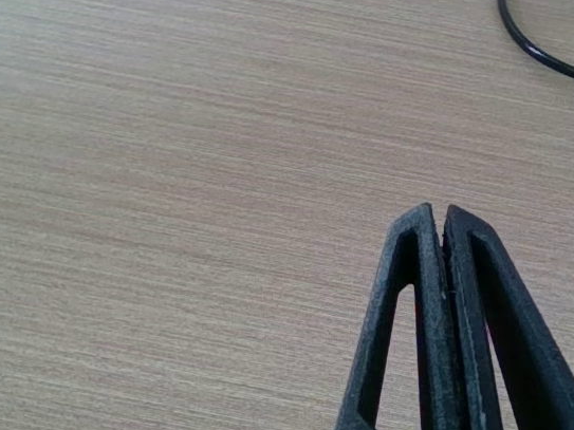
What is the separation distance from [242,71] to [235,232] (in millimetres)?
88

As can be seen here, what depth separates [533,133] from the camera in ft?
0.904

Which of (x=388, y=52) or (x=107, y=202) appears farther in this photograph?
(x=388, y=52)

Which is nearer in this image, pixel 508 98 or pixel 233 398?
pixel 233 398

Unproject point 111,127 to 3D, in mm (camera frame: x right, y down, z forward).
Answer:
(-67, -34, 279)

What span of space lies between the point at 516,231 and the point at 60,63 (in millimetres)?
200

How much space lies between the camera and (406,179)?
0.850 feet

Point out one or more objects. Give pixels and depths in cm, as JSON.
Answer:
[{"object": "wooden desk", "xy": [19, 133], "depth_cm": 27.6}]

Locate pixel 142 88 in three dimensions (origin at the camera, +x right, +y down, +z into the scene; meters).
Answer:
(-0.058, -0.052, 0.294)

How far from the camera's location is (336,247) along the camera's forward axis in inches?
9.37

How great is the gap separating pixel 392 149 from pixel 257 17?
0.101m

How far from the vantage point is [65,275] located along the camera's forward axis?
233mm

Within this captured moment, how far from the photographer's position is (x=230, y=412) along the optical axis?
0.652ft

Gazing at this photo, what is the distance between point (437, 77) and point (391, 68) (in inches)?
0.81

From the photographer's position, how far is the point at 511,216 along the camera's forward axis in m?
0.246

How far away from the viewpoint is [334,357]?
21.0 cm

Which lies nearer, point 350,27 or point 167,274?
point 167,274

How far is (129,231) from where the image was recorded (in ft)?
0.802
